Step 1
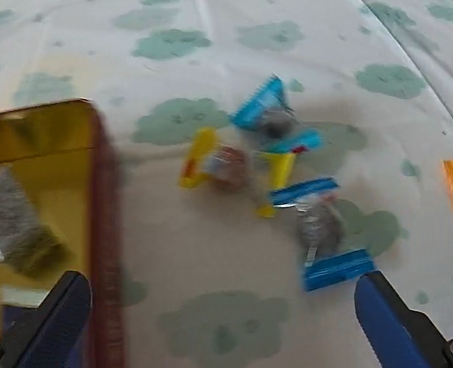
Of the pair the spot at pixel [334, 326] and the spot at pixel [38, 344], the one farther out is the spot at pixel [334, 326].
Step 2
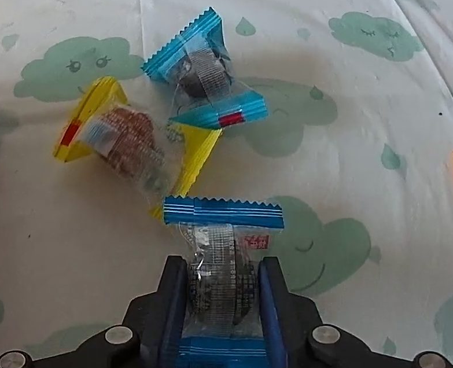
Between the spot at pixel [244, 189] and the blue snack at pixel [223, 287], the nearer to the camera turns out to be the blue snack at pixel [223, 287].
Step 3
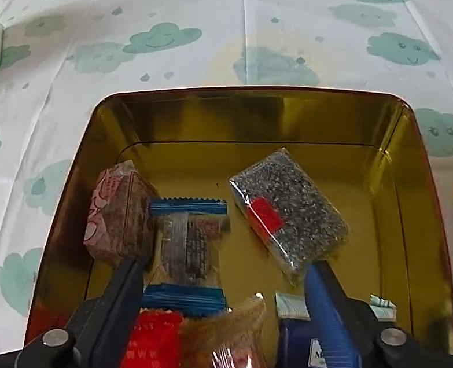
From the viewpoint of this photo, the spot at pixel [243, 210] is 18.7 cm away.
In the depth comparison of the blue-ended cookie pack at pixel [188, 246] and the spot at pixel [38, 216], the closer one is the blue-ended cookie pack at pixel [188, 246].
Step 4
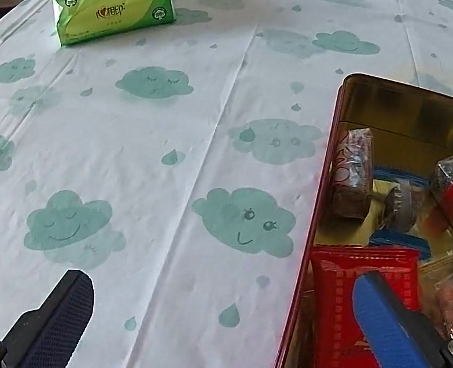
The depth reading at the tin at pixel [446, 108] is 21.6 cm.
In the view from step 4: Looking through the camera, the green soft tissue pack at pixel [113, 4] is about 32.8 cm away.
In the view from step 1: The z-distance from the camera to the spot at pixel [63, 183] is 22.0 cm.
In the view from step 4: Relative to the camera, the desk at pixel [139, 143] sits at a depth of 26.3 cm.
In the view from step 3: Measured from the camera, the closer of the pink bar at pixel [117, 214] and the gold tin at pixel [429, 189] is the gold tin.
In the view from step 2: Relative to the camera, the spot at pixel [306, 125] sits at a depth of 16.6 cm.
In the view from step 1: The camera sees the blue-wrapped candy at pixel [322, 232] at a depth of 19.3 cm.
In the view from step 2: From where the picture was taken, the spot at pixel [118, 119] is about 12.8 cm away.
